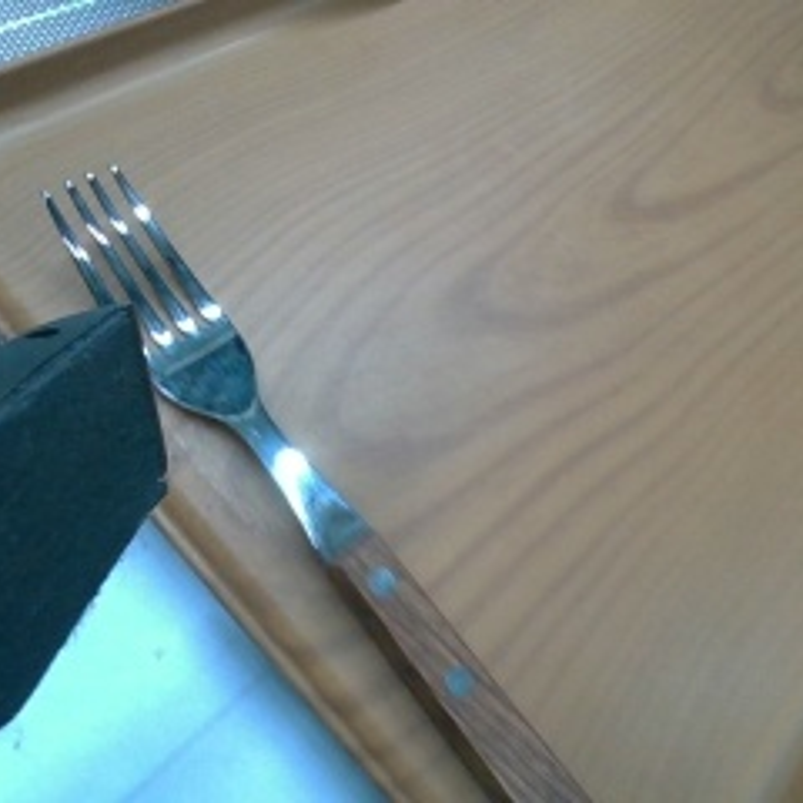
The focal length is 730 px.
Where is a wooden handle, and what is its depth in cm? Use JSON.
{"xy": [506, 754], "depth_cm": 16.1}
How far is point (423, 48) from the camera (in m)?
0.237
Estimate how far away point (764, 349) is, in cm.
23.2
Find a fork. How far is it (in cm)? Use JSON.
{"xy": [195, 346], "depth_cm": 17.3}
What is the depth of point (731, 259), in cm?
24.4
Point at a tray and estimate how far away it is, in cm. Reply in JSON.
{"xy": [573, 225], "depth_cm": 22.8}
